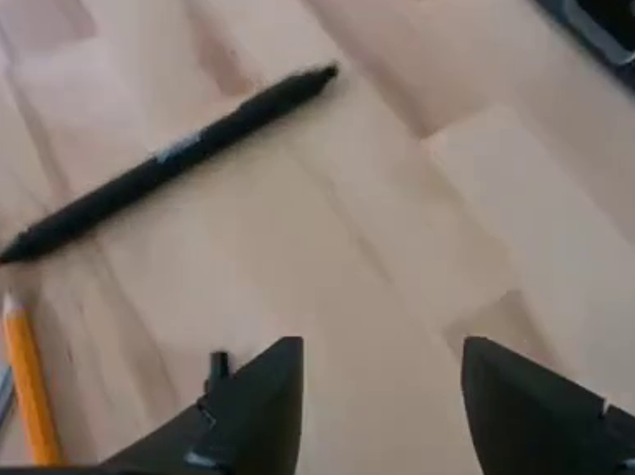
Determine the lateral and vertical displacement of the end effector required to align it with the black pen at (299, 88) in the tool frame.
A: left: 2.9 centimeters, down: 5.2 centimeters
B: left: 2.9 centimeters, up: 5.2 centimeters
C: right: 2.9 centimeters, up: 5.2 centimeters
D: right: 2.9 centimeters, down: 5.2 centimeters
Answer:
B
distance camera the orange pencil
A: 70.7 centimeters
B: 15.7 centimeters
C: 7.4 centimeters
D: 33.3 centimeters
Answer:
B
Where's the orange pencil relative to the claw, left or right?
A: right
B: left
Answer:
B
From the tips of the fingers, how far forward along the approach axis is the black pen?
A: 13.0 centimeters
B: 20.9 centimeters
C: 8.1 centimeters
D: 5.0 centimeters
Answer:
A
